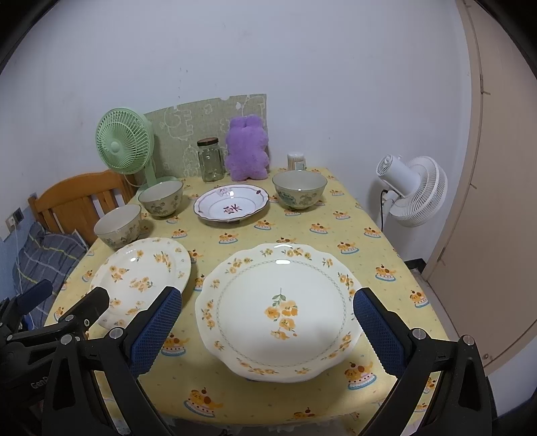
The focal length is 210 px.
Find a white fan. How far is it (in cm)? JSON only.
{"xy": [418, 182], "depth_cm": 57.5}
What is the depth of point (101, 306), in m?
0.109
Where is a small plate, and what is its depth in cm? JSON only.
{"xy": [228, 203], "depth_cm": 51.9}
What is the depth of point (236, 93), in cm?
58.3
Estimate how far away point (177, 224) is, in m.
0.464
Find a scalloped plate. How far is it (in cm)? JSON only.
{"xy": [275, 314], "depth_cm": 25.8}
